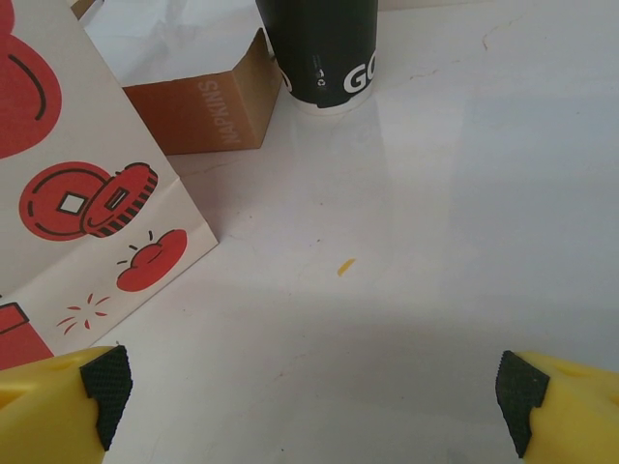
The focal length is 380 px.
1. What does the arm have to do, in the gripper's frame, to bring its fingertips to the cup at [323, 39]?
0.3 inches right, then 2.9 inches up, then 7.5 inches forward
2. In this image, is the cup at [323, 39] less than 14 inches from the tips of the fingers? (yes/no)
yes
